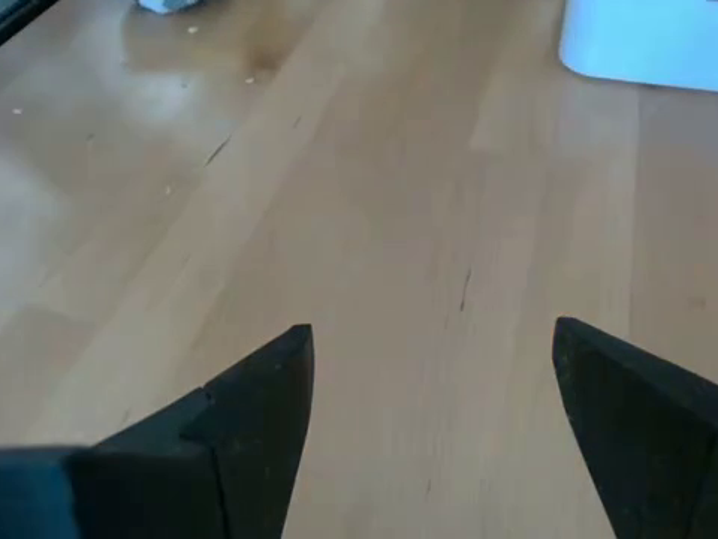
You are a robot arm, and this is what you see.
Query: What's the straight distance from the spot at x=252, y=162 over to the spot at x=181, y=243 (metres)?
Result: 0.065 metres
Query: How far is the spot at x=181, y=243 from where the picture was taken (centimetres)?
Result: 26.0 centimetres
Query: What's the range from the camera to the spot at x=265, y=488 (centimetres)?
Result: 7.6 centimetres
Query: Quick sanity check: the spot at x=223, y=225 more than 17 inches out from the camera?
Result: Nope
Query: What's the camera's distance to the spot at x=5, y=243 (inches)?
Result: 10.7 inches
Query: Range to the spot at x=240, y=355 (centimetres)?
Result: 22.1 centimetres
